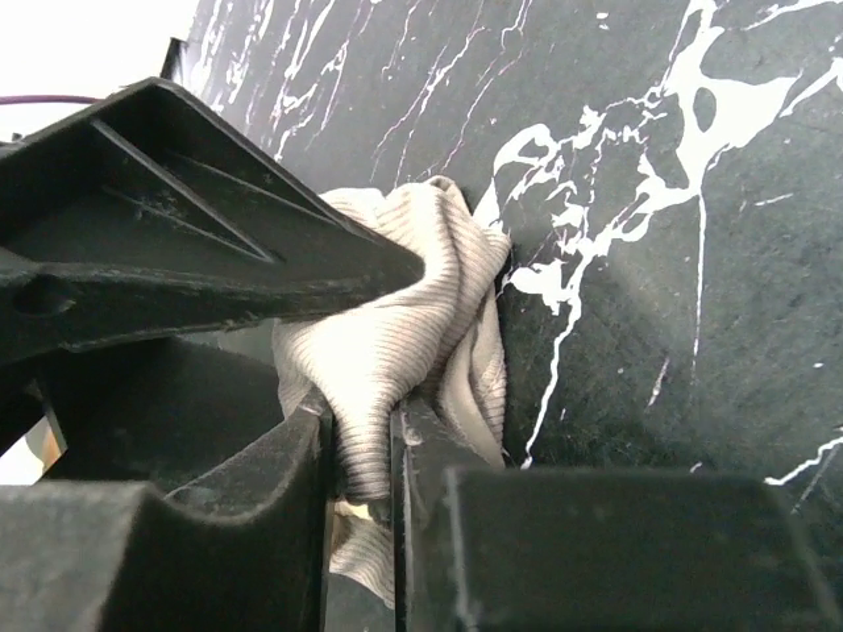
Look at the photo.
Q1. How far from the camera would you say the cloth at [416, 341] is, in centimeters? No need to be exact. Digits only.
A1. 13

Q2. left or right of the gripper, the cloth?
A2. right

